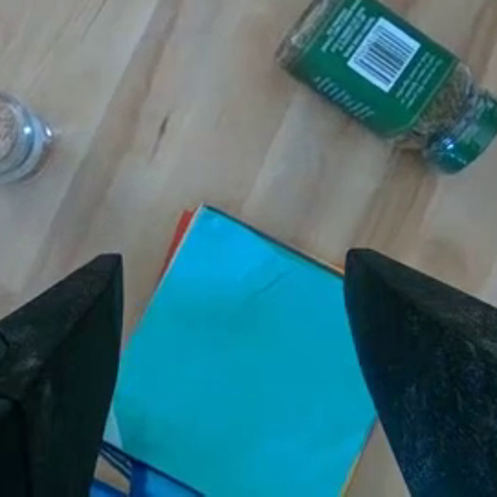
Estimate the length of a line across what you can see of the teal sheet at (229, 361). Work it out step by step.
Real size: about 12.7 cm
Opposite edges: (142, 316), (366, 434)
Size in pixels = sqrt((366 - 142)^2 + (434 - 316)^2) = 253 px
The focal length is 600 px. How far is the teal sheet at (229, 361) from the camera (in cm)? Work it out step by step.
Depth = focal length * real size / size in pixels = 600 * 12.7 / 253 = 30.1 cm
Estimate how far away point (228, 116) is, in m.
0.320
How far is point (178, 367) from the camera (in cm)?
29.3
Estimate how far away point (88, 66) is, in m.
0.320
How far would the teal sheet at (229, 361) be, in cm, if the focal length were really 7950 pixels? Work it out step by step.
Depth = focal length * real size / size in pixels = 7950 * 12.7 / 253 = 399.1 cm
